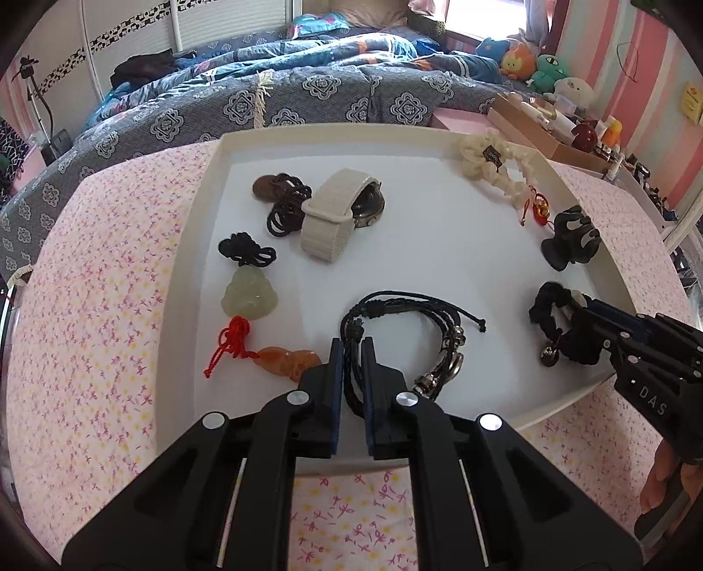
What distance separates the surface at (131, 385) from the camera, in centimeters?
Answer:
Approximately 11 cm.
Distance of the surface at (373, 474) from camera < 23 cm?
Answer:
Yes.
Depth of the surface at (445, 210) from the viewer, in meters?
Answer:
Approximately 0.20 m.
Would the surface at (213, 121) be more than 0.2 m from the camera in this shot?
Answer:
Yes.
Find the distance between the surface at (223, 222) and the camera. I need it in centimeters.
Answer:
Approximately 18 cm.
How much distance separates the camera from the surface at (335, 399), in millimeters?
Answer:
Approximately 80 mm.
